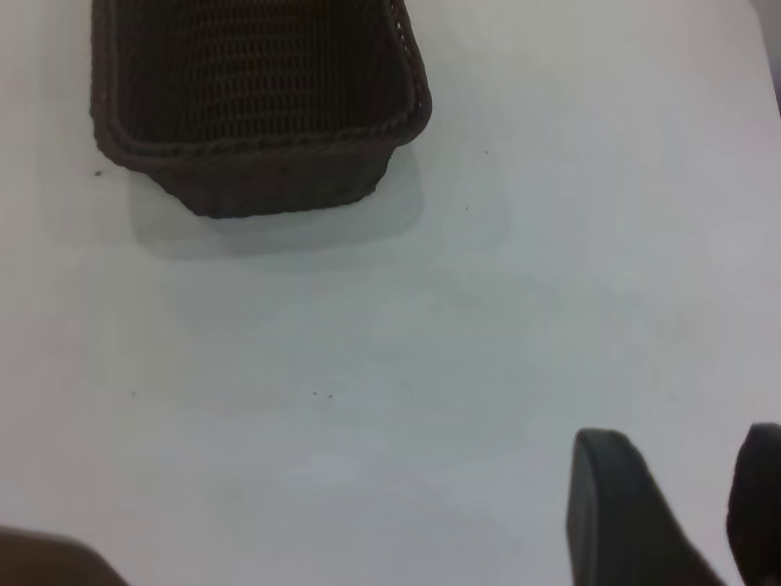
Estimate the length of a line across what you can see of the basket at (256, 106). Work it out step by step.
Actual size ≈ 19.0 cm
Edges: (92, 108), (430, 108)
Size in the image = 430 − 92 = 338 px
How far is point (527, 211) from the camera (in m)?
0.546
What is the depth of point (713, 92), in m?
0.625
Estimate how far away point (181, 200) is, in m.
0.477
